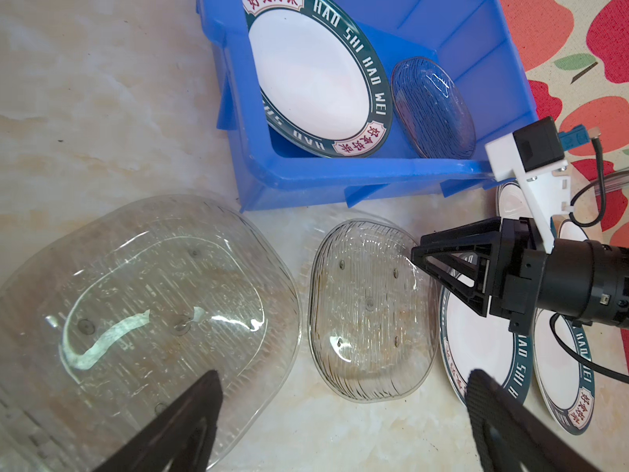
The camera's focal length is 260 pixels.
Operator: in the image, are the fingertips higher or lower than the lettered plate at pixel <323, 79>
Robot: lower
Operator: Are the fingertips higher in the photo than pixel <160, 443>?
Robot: yes
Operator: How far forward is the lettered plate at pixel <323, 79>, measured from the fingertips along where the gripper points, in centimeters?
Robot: 24.4 centimeters
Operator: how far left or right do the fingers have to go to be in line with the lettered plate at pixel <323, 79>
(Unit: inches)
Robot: left 0.7 inches
